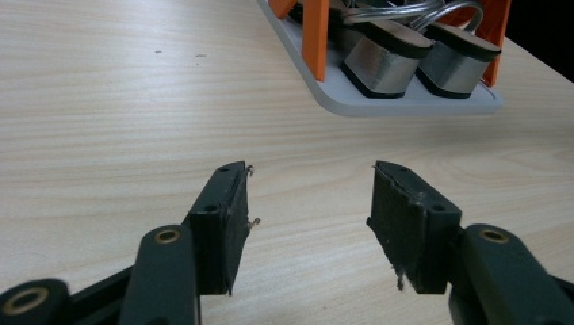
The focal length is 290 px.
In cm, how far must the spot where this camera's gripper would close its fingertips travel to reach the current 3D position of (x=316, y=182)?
7.6

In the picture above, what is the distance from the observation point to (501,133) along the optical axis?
0.307 metres

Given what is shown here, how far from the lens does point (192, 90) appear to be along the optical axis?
21.3 cm

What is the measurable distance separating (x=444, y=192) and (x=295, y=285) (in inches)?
5.55

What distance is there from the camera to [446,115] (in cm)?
29.6

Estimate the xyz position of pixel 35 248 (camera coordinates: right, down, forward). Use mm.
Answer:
(-104, 35, 121)

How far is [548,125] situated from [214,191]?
0.438 metres

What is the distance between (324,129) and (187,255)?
17.8 cm

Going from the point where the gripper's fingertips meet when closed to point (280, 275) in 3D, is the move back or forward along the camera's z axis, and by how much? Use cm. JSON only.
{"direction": "forward", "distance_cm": 2.9}

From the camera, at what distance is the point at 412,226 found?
0.076 meters

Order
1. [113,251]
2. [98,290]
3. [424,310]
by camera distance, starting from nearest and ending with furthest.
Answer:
1. [98,290]
2. [113,251]
3. [424,310]

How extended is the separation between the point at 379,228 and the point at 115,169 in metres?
0.135

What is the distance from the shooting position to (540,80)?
18.06 inches

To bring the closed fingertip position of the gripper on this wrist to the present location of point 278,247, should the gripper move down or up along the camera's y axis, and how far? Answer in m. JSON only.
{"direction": "down", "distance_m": 0.036}

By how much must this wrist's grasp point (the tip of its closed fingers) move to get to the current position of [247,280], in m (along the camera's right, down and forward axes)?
(-0.028, 0.048, 0.023)

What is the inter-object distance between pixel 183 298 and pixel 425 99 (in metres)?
0.287

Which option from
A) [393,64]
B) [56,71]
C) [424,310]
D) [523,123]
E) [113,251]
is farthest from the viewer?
[523,123]

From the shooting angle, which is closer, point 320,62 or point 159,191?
point 159,191

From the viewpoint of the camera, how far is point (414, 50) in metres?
0.226

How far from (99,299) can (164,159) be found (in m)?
0.116

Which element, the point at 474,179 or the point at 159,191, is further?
the point at 474,179

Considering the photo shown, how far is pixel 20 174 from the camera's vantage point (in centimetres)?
13.9

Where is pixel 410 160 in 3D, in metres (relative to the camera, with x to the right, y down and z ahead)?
(0.098, -0.002, 0.232)

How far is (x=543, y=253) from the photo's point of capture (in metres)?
0.205

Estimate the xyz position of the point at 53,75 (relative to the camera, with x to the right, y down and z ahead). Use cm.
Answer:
(-14.9, -5.6, 18.6)

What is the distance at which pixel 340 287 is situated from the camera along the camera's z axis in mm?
147
